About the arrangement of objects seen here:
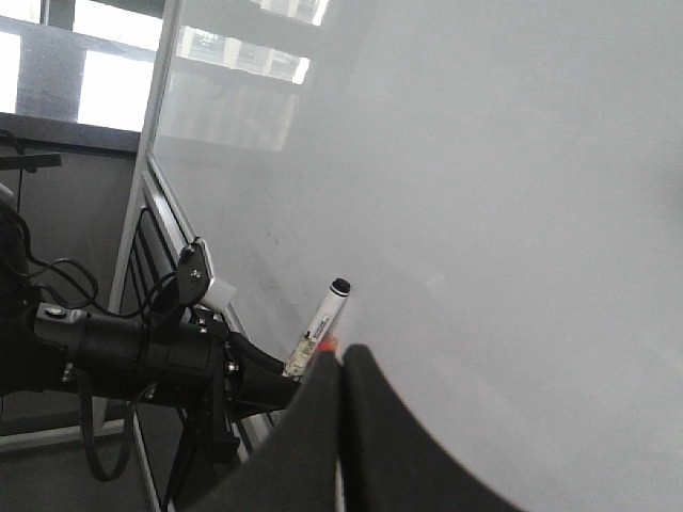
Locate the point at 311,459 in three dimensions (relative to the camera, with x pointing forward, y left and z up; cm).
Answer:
(7.2, 0.5, -2.9)

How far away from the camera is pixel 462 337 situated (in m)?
0.317

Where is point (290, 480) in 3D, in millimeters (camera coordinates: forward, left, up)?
(67, 7, -30)

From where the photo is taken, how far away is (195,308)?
1.244ft

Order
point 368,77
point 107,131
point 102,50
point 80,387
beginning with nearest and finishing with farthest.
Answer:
point 80,387
point 368,77
point 107,131
point 102,50

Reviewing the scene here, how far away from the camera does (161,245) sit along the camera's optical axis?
87.6 centimetres

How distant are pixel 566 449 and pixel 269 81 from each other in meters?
0.445

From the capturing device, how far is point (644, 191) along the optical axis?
0.765 ft

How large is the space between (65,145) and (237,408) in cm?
71.3

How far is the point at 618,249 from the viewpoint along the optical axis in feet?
0.792

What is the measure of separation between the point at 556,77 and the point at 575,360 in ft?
0.468

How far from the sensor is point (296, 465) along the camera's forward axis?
0.070 metres

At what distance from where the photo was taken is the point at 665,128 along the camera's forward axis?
22.6cm

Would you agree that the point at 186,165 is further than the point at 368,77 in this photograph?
Yes

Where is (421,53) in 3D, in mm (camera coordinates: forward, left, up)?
(357, -51, 130)

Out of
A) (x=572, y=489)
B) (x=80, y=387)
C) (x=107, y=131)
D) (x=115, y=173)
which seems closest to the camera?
(x=572, y=489)

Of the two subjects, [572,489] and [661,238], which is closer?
[661,238]

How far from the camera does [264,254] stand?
21.53 inches

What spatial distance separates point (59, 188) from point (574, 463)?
0.967 m

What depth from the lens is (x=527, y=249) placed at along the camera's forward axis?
28.1cm

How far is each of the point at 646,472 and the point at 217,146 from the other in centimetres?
57.8

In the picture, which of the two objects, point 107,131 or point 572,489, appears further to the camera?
point 107,131

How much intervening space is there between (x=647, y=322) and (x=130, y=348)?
1.013 ft
